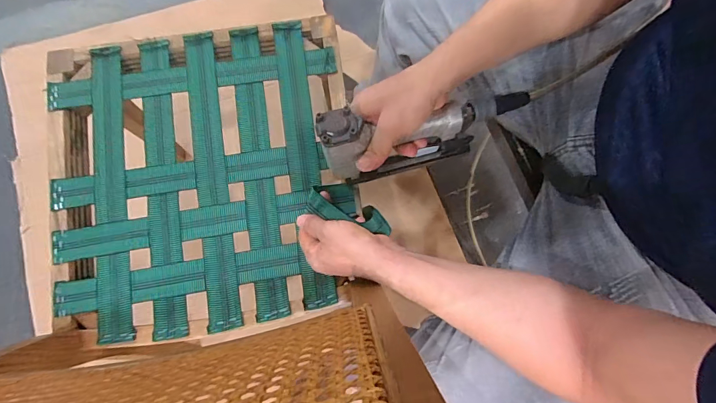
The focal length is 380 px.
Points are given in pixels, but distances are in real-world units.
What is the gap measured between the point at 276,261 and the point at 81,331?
0.878ft

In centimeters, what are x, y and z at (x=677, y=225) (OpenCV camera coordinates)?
(23.3, 1.7, 27.6)

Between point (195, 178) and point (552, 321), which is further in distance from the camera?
point (195, 178)

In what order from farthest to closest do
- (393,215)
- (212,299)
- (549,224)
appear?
(393,215) > (212,299) > (549,224)

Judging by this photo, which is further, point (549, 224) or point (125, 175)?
point (125, 175)

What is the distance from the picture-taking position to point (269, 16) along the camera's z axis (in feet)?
3.833

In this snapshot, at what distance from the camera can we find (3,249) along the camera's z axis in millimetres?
980

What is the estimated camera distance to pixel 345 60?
42.18 inches

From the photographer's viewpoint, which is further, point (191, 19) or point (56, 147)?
point (191, 19)

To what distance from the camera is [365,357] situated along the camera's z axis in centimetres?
21.7

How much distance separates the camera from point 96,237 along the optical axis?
0.532m

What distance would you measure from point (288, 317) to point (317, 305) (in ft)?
0.135

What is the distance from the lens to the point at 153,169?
1.813 feet

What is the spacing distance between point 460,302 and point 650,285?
195 millimetres

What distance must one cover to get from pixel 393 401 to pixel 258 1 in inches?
48.09

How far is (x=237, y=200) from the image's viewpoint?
21.54 inches

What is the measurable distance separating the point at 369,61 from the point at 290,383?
1.009 meters

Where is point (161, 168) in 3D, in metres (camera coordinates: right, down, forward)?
(-0.284, -0.047, 0.552)

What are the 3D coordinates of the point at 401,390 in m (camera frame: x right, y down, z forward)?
(0.020, 0.086, 0.174)

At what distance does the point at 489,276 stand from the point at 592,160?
174 mm

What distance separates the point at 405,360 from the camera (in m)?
0.206

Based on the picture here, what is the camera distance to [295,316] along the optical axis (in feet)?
1.684

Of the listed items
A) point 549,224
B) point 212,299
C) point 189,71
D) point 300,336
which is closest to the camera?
point 300,336
